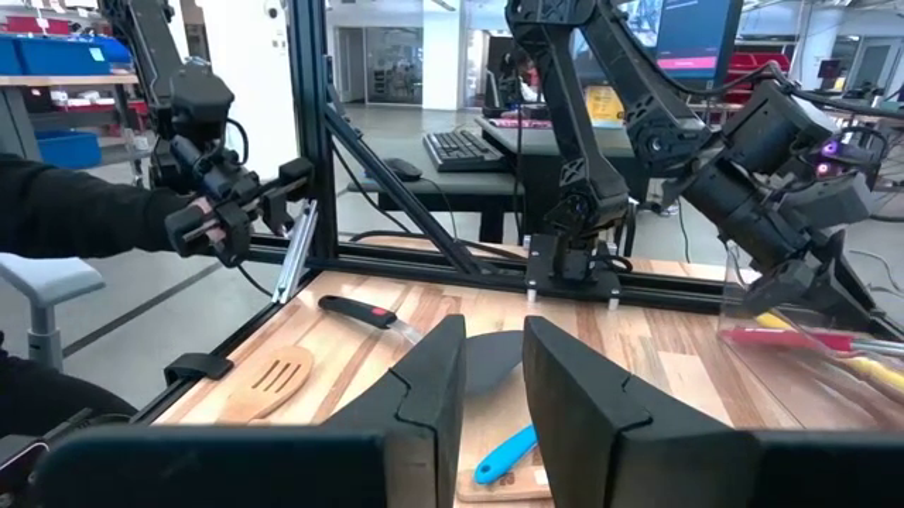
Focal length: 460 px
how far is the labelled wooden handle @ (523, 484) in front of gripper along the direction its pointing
159 mm.
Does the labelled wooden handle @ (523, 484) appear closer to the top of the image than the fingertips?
No.
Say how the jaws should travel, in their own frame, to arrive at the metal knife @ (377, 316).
Left by 95 mm, down by 193 mm and forward by 368 mm.
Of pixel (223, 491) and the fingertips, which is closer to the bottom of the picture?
Pixel (223, 491).
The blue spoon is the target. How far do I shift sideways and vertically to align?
Right by 27 mm and down by 205 mm.
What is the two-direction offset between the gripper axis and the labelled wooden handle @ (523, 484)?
Right by 41 mm and down by 219 mm.
